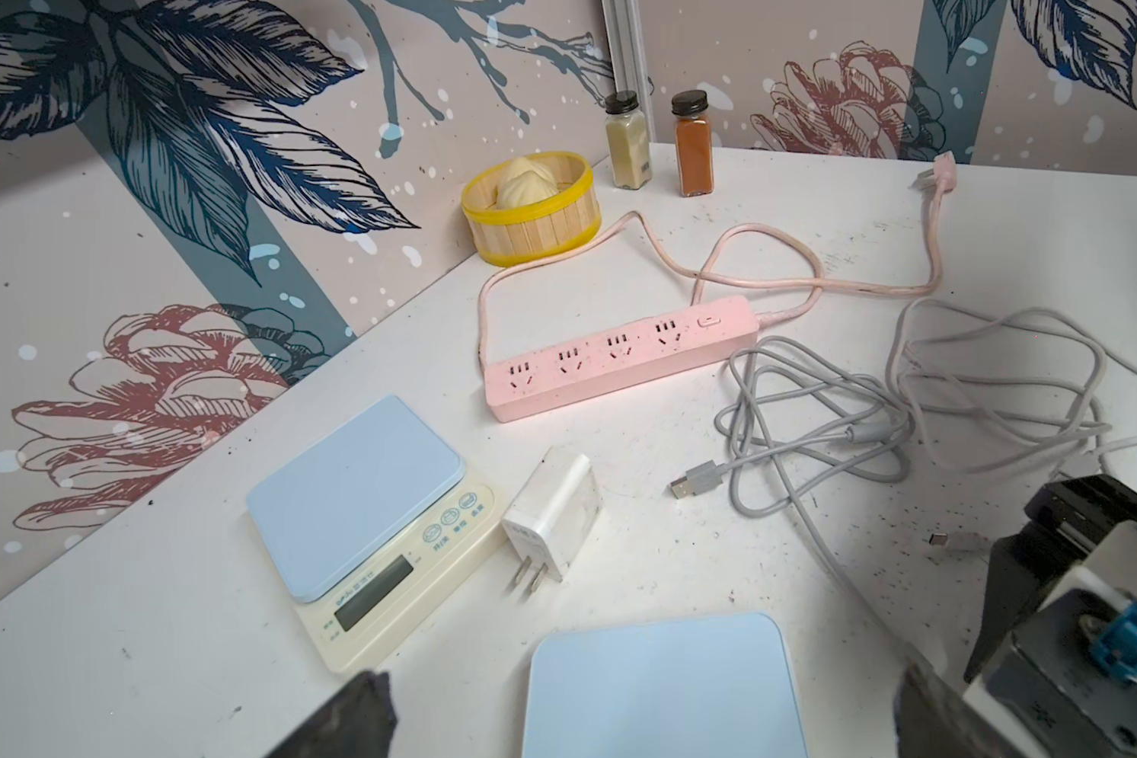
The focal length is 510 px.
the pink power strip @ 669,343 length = 0.23 metres
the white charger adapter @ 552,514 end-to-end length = 0.09 metres
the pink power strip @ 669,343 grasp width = 0.05 metres
